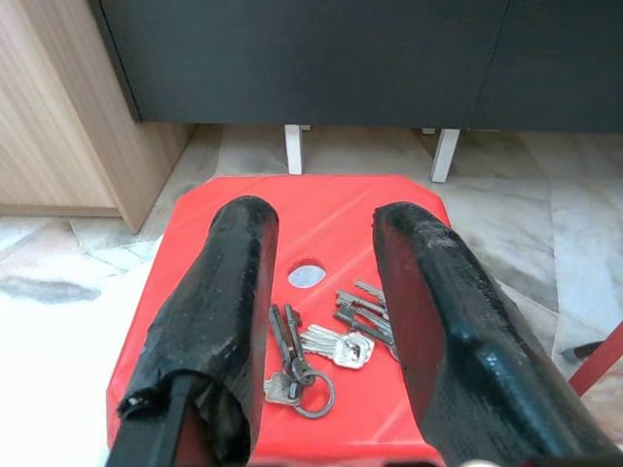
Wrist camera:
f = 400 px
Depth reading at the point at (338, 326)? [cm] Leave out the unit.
27.8

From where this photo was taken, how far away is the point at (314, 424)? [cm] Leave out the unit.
23.3

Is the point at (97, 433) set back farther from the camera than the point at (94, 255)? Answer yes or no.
no

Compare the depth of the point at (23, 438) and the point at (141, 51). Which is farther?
point at (141, 51)

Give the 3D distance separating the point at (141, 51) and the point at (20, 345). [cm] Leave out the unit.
63.5

